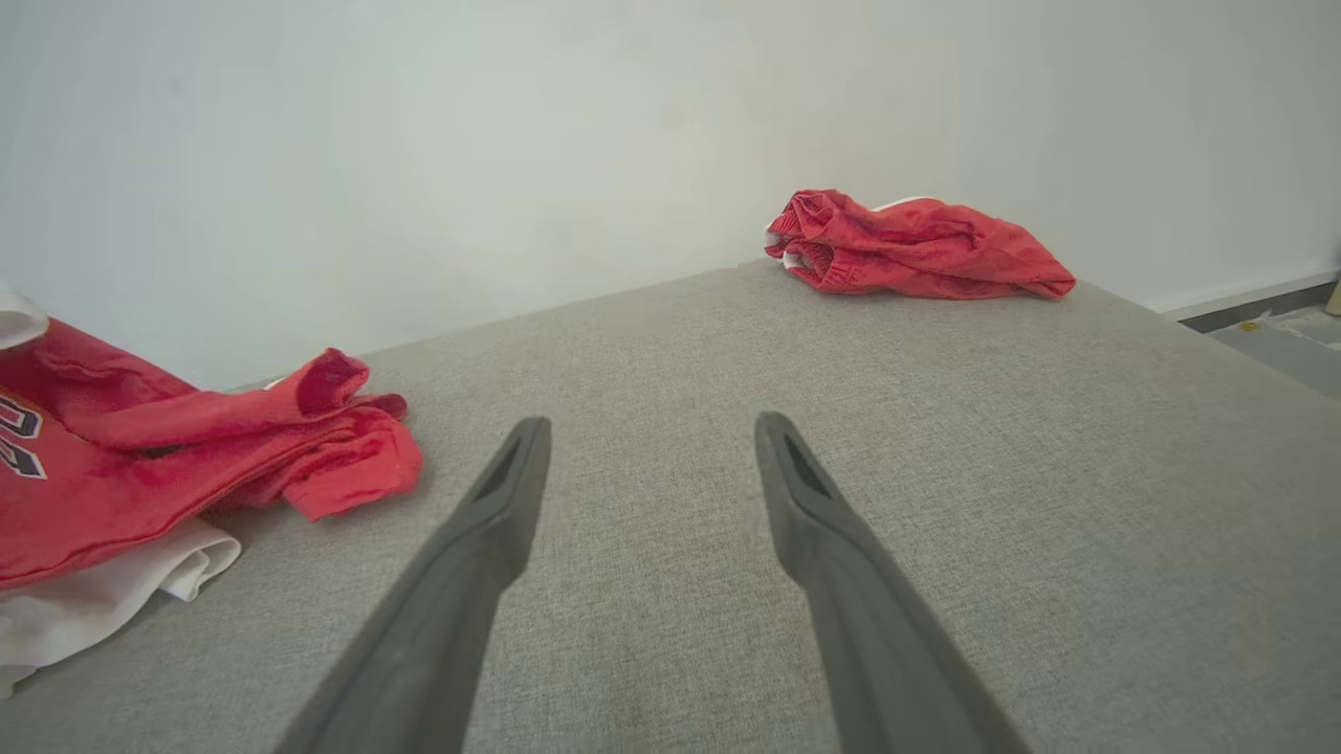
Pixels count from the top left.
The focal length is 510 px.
### With the gripper opened to 5 cm, will the folded garment fit between the fingers?
no

### How long would the folded garment be if I held it up to a ruler?
It measures roughly 19.7 cm.

### Seen from the camera, which is farther off, the folded garment or the jersey?
Looks like the folded garment.

